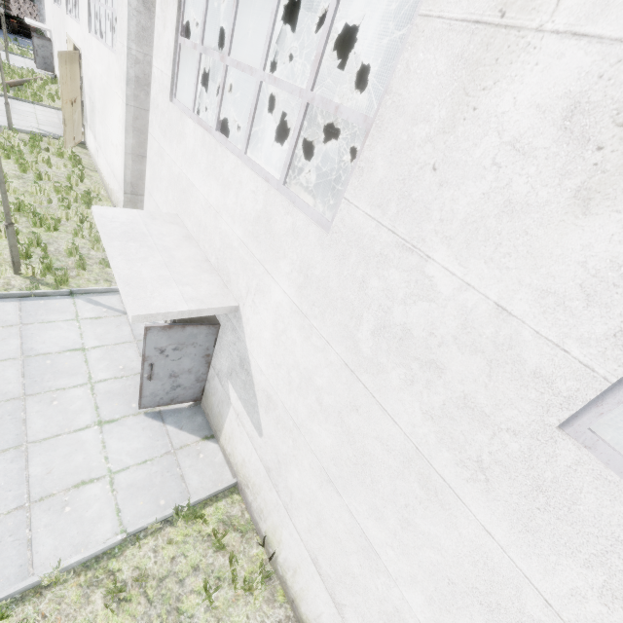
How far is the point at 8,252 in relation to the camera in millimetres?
8281

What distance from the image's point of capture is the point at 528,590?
211cm

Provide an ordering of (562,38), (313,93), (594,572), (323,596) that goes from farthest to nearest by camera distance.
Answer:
(323,596) > (313,93) > (594,572) > (562,38)

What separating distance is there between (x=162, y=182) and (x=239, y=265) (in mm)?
4124

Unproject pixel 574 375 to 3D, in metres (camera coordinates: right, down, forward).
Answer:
(1.52, 0.37, 1.80)

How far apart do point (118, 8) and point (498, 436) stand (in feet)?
43.0

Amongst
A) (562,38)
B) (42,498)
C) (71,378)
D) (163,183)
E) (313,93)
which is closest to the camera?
(562,38)

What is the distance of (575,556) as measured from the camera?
6.18 feet

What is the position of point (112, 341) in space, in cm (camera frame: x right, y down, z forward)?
(-462, 69, 722)

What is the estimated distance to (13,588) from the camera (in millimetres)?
3754

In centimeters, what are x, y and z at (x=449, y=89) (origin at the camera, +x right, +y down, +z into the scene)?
(96, -155, 217)

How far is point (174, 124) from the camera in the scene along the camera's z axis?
6.24 metres

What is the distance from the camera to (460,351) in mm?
2295

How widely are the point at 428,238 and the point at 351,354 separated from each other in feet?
4.41

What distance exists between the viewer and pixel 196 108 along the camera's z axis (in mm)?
5664

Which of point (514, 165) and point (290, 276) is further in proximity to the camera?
point (290, 276)

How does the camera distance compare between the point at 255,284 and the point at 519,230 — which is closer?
the point at 519,230

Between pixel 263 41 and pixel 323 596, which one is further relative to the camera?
pixel 263 41

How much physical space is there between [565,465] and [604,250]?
1.28 m

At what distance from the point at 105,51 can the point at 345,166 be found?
885 cm

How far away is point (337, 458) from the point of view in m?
3.47

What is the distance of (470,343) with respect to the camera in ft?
7.33

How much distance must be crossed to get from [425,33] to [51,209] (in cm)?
1278
